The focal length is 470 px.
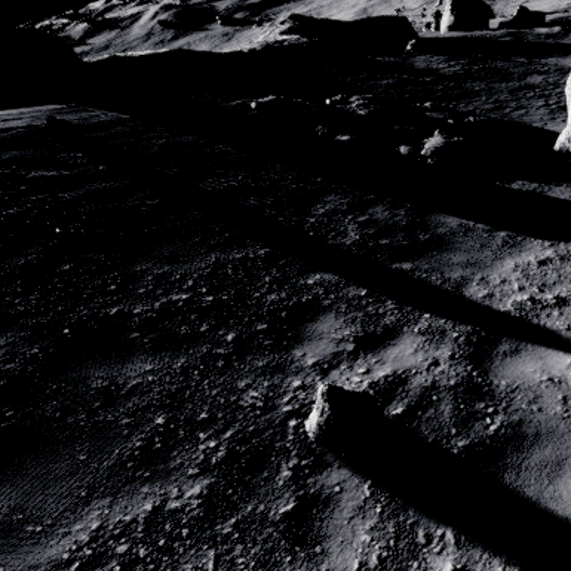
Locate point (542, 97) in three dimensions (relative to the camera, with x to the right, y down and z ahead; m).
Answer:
(8.92, -6.43, 16.35)

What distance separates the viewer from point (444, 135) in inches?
467

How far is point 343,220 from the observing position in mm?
8169

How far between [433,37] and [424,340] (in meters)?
32.4

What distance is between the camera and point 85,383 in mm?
4692

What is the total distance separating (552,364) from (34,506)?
4.67 metres

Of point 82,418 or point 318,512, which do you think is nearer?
point 318,512

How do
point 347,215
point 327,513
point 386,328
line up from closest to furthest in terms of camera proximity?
point 327,513 → point 386,328 → point 347,215

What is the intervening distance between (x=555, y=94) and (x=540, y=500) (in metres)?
17.6

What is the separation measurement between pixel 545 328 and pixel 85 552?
4.83 metres

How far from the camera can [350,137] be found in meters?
12.2

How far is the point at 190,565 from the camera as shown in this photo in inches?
120

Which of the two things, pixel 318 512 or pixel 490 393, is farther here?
pixel 490 393

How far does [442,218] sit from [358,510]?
5.99 meters

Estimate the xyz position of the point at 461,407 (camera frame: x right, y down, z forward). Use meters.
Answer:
(1.61, 1.11, 4.06)

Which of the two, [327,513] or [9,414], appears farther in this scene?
[9,414]

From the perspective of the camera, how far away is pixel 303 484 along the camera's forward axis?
3.55 meters

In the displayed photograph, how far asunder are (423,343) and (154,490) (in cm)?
302

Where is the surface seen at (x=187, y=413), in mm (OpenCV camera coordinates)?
(-870, 1178, 4317)

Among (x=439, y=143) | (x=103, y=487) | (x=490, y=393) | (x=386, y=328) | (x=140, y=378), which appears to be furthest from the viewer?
(x=439, y=143)

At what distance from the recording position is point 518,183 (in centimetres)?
954

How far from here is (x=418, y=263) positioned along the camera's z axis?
6730 millimetres

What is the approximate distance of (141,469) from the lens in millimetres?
3791
